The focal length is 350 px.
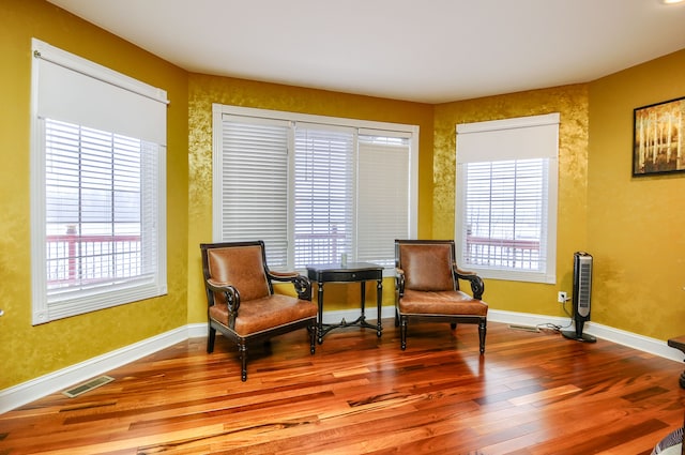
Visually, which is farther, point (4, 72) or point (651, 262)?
point (651, 262)

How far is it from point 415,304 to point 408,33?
89.8 inches

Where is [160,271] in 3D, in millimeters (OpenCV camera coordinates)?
(-1672, 402, 3223)

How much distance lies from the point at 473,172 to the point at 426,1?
234 cm

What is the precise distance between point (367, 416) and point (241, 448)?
742 mm

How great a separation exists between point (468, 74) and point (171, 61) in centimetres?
283

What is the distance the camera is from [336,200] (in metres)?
4.04

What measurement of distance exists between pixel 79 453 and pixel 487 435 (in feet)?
7.09

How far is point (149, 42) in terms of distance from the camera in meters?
2.89

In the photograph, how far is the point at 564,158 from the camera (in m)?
3.79

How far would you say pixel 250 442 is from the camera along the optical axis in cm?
189

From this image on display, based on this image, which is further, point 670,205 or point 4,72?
point 670,205

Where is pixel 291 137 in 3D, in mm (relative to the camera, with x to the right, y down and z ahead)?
(-549, -971, 3799)

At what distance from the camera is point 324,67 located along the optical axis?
3352 mm

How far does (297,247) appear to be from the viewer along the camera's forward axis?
388 cm

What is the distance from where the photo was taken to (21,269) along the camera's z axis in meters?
2.26

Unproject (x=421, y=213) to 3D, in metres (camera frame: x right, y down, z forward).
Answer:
(0.99, -0.17, 4.41)

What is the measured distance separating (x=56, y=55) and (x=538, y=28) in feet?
11.2

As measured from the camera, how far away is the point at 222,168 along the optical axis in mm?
3553

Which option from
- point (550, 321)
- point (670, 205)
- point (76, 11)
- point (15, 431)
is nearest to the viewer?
point (15, 431)

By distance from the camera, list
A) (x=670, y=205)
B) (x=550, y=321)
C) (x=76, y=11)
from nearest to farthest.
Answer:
(x=76, y=11), (x=670, y=205), (x=550, y=321)

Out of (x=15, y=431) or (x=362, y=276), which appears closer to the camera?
(x=15, y=431)

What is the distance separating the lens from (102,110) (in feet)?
8.81
